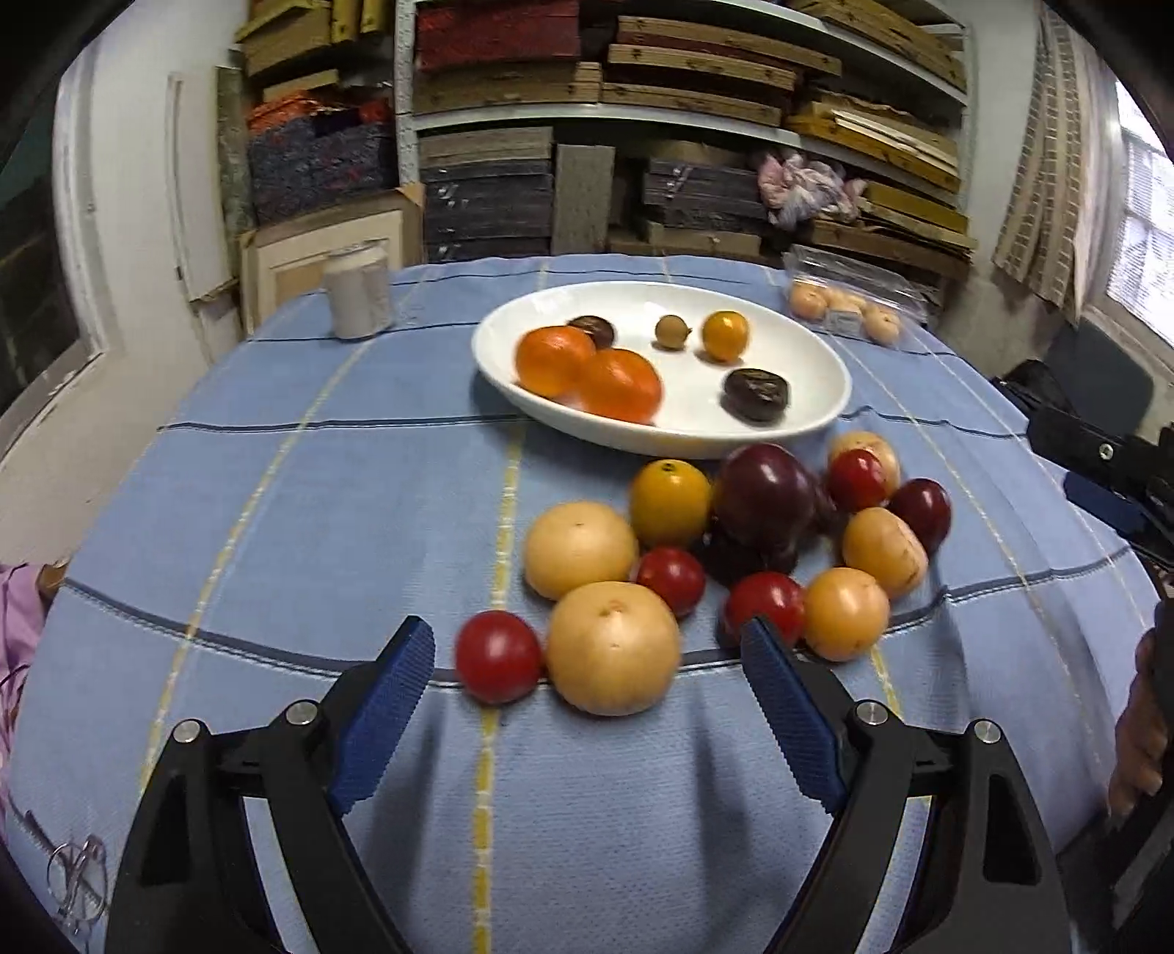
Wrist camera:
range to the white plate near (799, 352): 313mm.
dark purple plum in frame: Yes.
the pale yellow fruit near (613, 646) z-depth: 128mm.
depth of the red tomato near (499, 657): 134mm.
